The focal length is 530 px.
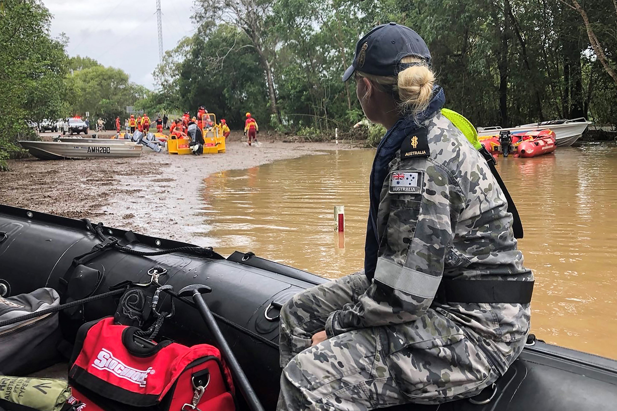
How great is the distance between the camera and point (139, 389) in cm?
197

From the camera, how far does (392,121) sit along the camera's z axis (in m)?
1.69

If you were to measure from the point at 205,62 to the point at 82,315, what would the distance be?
3449 centimetres

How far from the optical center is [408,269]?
4.76ft

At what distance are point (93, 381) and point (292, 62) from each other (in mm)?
32259

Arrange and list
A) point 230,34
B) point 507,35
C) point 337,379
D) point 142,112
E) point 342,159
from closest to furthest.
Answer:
point 337,379 → point 342,159 → point 507,35 → point 230,34 → point 142,112

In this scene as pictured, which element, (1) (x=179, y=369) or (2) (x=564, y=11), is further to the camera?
(2) (x=564, y=11)

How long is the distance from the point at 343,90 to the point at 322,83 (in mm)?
1551

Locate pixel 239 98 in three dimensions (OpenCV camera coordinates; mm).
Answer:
(-4680, -7278, 36250)

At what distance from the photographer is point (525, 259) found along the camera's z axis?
18.0 ft

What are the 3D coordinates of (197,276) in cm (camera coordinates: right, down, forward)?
(-55, 35, 266)

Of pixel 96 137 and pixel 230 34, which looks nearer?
pixel 96 137

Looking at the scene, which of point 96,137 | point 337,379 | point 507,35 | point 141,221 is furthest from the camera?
point 96,137

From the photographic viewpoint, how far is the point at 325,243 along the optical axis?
6.25 m

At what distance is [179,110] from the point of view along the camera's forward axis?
41.2 metres

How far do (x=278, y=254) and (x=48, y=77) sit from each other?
16340mm

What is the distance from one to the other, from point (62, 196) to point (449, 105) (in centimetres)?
1838

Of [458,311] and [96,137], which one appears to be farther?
[96,137]

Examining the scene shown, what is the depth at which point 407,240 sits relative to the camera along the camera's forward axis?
1464mm

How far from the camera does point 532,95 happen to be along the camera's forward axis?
23.0 metres

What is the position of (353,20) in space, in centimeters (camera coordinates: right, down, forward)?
(241, -984, 2838)

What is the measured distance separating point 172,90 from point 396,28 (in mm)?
42893

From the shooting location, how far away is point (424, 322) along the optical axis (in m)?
1.49
